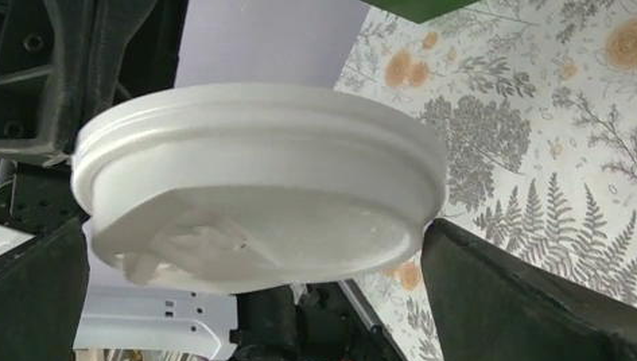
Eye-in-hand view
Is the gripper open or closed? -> The gripper is partly open, with its fingers apart on either side of an object.
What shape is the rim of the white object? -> Round, seen as an oval
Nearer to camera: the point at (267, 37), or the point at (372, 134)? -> The point at (372, 134).
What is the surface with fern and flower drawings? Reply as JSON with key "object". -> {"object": "patterned covering"}
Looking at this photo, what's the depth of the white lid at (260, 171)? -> 107 mm.
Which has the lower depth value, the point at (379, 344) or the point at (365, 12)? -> The point at (379, 344).
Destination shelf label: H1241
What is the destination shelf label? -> H1241
